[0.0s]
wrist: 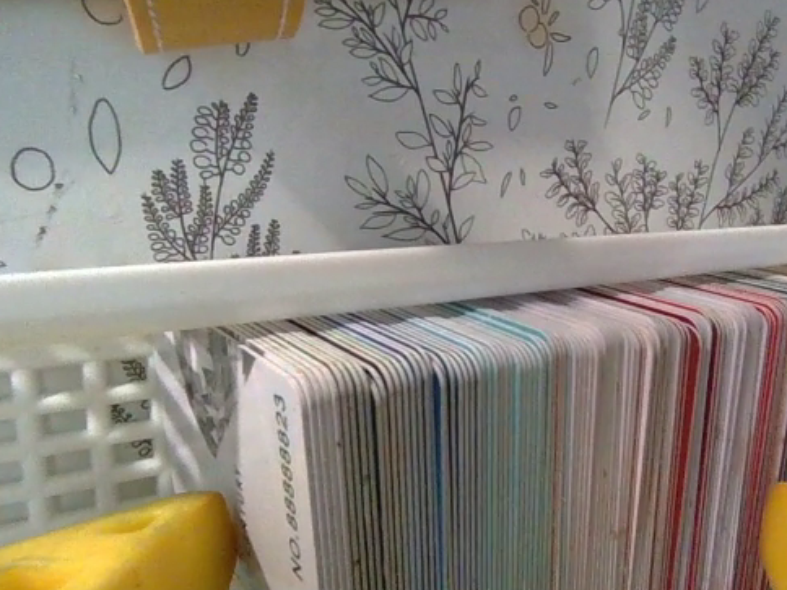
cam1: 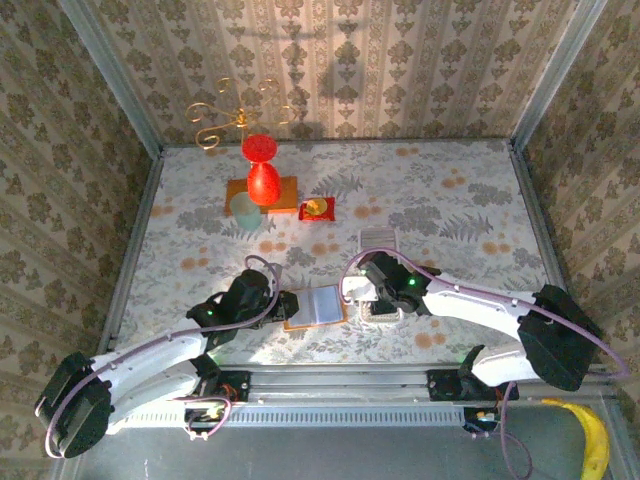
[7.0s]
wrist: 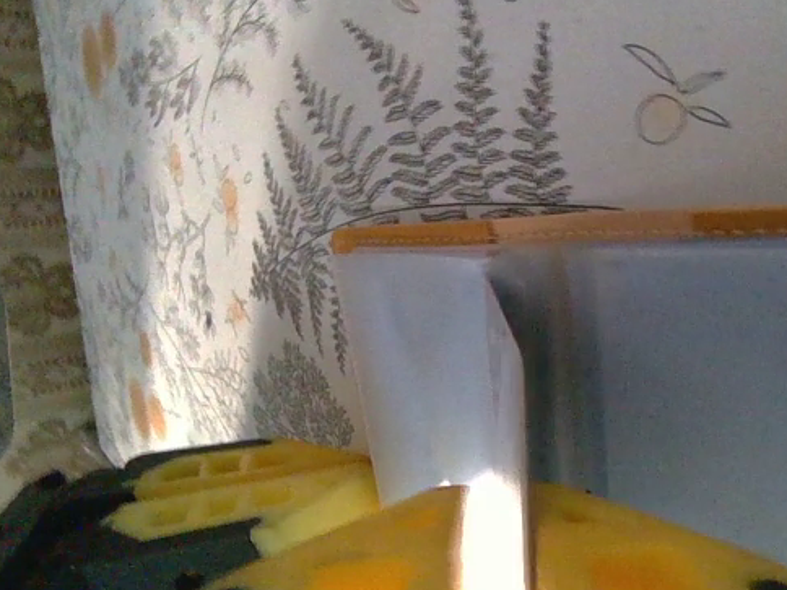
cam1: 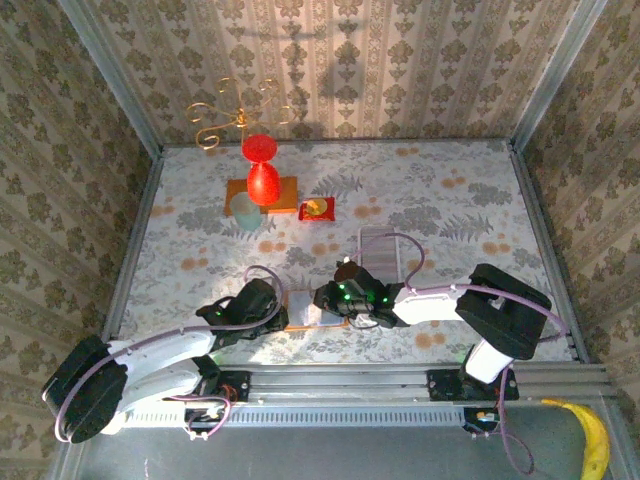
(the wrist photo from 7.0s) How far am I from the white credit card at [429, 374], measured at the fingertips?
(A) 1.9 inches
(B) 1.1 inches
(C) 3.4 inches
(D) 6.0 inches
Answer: A
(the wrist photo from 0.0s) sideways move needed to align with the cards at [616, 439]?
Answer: right: 0.7 inches
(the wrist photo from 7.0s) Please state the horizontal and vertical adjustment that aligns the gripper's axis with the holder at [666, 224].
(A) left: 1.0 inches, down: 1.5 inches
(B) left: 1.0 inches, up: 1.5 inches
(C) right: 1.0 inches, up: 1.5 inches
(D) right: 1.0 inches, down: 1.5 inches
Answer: C
